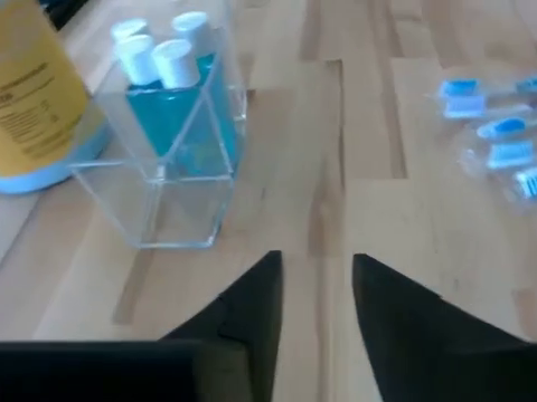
So how far away from us is the toothbrush at pixel <503, 127> in this picture, in inches? Answer in JSON. Answer: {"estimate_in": 10.0}
Relative to my gripper, is the white cap at pixel <173, 57> on the left or the right? Answer in JSON. Answer: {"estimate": "left"}
Left or right of the gripper: the toothbrush at pixel <503, 127>? Answer in JSON. Answer: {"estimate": "right"}
How far forward must the end effector still travel before its fingertips come level with the white cap at pixel <173, 57>, in inches? Answer in JSON. Answer: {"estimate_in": 4.5}
To aim at the toothbrush at pixel <503, 127>, must I shift up or down in what my camera sees? Answer in JSON. Answer: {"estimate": "up"}
How far is the white cap at pixel <173, 57> from the tool's pointing line, up or down, in the wrist camera image, in inches? Answer in JSON. Positive means down. Answer: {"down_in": -2.5}
